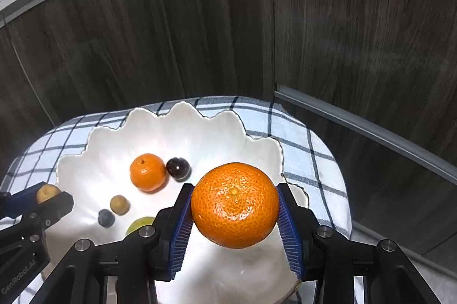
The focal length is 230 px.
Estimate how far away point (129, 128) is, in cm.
26.6
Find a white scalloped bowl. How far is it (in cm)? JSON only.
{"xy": [222, 294], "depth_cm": 15.9}
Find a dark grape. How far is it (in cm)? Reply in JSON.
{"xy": [177, 167], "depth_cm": 25.0}
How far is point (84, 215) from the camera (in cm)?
21.6
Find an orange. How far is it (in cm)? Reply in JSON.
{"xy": [234, 200], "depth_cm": 9.4}
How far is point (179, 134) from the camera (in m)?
0.269
